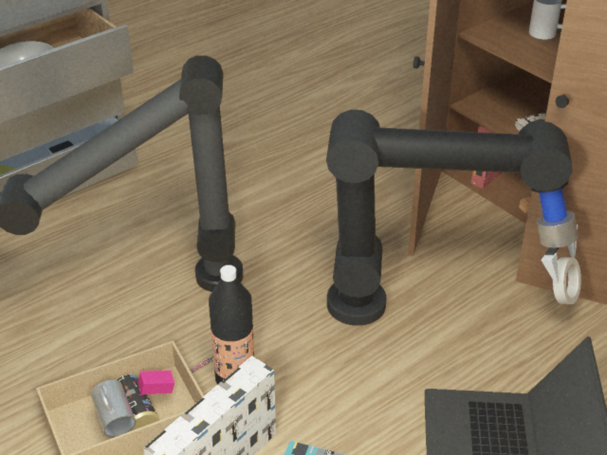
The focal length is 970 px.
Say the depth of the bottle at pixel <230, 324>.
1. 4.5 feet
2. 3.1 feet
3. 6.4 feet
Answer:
3.
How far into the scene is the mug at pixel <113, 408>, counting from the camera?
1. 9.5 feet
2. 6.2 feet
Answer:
2.
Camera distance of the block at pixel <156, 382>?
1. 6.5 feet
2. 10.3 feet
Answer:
1.
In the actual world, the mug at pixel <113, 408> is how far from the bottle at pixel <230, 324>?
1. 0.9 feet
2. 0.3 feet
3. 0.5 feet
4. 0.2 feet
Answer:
1.
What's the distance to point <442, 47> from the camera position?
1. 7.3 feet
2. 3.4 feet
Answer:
1.
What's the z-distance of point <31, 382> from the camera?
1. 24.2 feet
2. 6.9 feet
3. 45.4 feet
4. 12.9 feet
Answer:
2.
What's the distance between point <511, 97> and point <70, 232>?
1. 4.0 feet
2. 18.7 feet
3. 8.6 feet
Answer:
1.
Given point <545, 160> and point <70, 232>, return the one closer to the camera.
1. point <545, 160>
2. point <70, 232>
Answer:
1.
